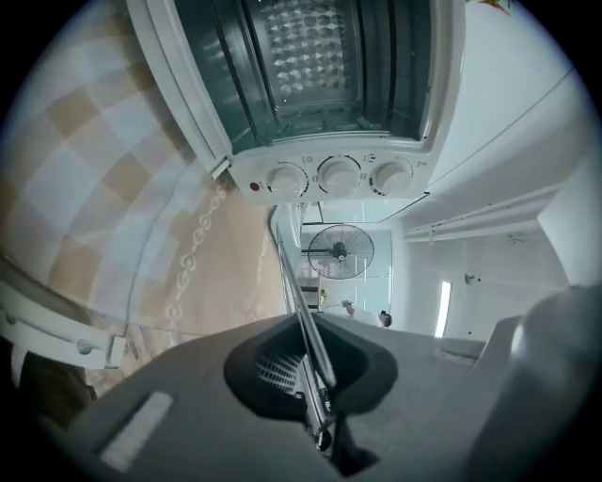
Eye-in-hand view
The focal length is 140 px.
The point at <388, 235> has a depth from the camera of 293cm.
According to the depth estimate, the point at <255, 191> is 18cm from the camera.
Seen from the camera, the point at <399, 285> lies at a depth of 275cm.
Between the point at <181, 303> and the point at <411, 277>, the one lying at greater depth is the point at <411, 277>.
